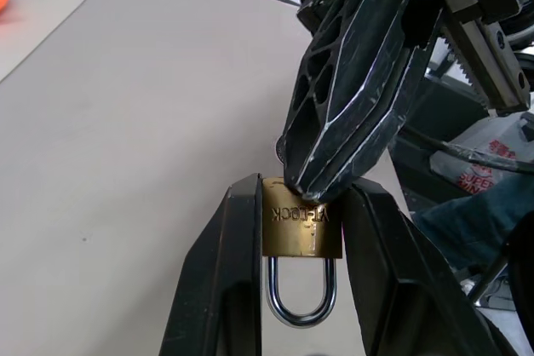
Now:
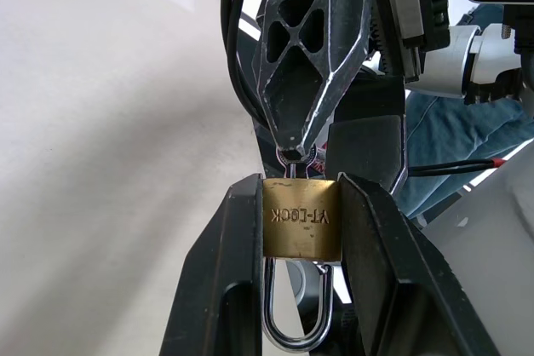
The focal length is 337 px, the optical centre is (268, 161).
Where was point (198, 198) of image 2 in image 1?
hidden
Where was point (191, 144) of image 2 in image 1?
hidden
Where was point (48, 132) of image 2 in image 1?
[193, 174]
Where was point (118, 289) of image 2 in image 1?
hidden
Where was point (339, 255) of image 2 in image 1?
on the gripper
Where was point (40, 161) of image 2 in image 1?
[186, 201]
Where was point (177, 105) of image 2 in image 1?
hidden
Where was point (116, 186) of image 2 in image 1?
hidden
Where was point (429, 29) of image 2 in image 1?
on the gripper
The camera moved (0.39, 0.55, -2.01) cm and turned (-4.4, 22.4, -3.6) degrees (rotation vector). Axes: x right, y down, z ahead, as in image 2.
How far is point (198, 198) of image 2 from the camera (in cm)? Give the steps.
Match in image 1: hidden, so can't triangulate
Depth by eye ≈ 30.3 cm
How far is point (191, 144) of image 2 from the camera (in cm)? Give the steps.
Match in image 1: hidden, so can't triangulate
Depth by eye ≈ 34.2 cm
